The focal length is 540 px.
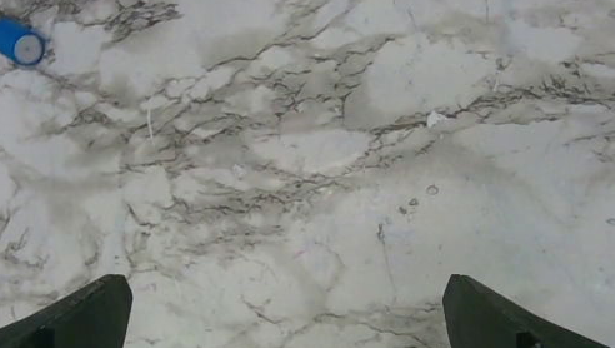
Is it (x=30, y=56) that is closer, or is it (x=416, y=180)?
(x=416, y=180)

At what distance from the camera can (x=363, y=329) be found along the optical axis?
29.1 centimetres

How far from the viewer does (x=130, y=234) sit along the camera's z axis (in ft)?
1.22

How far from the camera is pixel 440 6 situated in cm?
29.2

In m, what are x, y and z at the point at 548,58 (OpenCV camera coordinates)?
(0.116, -0.055, 0.265)

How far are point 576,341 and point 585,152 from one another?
0.600 ft

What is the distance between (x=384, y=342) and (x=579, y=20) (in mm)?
186

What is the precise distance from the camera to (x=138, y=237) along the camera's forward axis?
368mm

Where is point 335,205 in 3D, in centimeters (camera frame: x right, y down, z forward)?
(1.6, 1.8, 30.6)

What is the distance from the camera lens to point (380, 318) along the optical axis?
28.7cm

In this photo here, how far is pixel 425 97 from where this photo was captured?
0.951ft

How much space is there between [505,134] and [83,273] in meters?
0.30

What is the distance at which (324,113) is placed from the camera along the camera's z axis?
12.42 inches

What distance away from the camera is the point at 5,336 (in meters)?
0.10

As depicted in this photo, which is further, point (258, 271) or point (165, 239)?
point (165, 239)

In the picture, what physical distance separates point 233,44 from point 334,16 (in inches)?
2.73

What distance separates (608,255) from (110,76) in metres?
0.33

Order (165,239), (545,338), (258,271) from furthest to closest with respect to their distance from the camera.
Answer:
(165,239) > (258,271) > (545,338)

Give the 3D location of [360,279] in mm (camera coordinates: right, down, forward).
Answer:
(29, 58, 294)

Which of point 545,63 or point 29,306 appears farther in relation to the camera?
point 29,306

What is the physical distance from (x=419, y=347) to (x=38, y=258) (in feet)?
0.98

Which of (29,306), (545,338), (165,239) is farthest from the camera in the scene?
(29,306)

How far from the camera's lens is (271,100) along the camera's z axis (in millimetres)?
332
